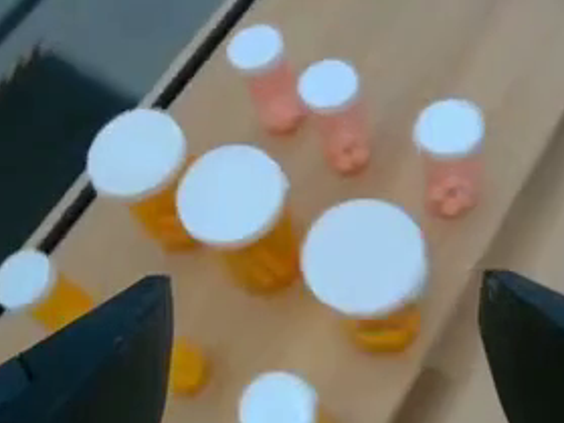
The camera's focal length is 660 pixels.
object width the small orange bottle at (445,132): 0.025 m
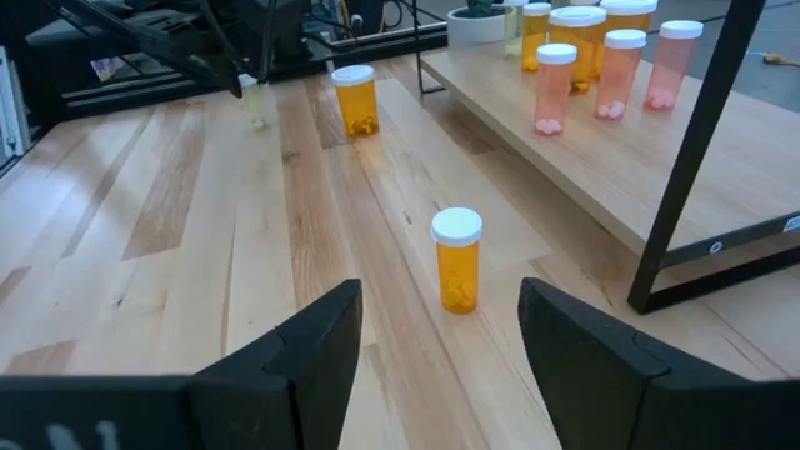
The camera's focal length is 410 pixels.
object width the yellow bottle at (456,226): 0.022 m
